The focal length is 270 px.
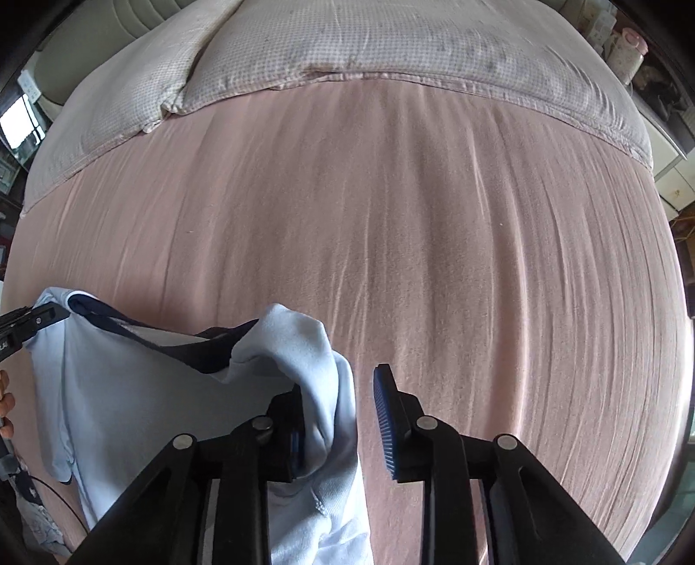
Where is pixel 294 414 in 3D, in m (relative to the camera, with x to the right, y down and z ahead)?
(-0.018, 0.039, 0.085)

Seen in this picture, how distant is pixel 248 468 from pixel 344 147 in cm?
19.0

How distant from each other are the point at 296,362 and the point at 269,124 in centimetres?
19.7

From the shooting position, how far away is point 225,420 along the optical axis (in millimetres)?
128

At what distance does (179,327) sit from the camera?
14.8 centimetres

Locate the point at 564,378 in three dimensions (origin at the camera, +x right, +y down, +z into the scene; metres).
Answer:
(0.129, 0.046, 0.116)

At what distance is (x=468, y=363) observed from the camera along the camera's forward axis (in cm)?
12.7

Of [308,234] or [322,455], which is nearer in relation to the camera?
[322,455]

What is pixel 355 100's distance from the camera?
0.594ft

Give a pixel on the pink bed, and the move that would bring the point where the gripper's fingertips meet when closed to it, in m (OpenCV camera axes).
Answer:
[434,260], offset (0.047, -0.059, 0.013)

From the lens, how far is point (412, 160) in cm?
16.0

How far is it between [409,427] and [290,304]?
0.302ft

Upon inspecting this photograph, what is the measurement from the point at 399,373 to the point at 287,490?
0.08 meters

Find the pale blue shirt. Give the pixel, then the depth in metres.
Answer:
(130, 404), 0.134 metres

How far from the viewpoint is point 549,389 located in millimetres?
116

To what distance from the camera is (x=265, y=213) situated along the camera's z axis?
16.0 cm

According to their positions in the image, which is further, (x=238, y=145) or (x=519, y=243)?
(x=238, y=145)

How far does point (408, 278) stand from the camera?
5.55 inches

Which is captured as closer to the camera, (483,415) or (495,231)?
(483,415)
